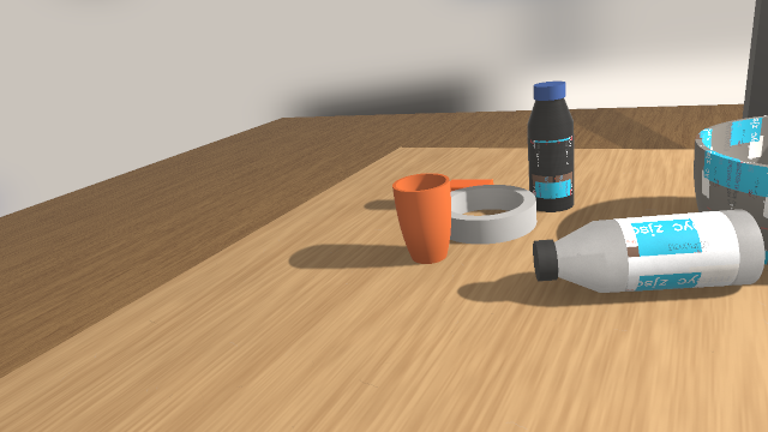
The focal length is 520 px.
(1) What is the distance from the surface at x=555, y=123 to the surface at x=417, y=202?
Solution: 0.17m
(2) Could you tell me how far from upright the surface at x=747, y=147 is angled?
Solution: 4°
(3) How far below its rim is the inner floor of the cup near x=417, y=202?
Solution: 0.07m
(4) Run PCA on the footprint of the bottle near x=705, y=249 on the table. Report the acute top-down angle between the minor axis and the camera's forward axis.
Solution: 6°
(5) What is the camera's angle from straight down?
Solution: 69°
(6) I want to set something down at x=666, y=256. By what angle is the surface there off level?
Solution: 69°
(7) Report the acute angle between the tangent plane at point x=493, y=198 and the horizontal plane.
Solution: 90°
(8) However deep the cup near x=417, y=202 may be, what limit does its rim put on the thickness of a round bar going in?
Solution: 0.04m
